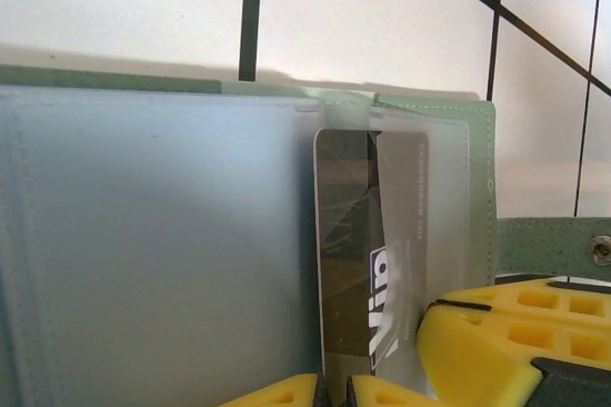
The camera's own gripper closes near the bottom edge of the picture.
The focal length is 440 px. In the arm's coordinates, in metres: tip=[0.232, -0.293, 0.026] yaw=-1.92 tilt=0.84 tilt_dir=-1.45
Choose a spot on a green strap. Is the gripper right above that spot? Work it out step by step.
Green strap: pixel (543, 246)
Where the gripper would land: (331, 392)
Error right in the image ~ 0.097 m
Error up in the image ~ 0.024 m
Image right, in the arm's axes = (cos(yaw), sin(yaw)) = (cos(-1.92), sin(-1.92)) = (-0.342, -0.940)
Image up, in the arm's axes = (-sin(yaw), cos(yaw)) = (0.940, -0.342)
Move = error right * image right + error up * image up = 0.097 * (-0.342, -0.940) + 0.024 * (0.940, -0.342) = (-0.011, -0.099) m
Target = tip + move = (0.232, -0.293) + (-0.011, -0.099) = (0.221, -0.392) m
Length of the move = sqrt((-0.011)**2 + (-0.099)**2) = 0.100 m
Lined up (within 0.02 m)? 0.100 >= 0.02, so no
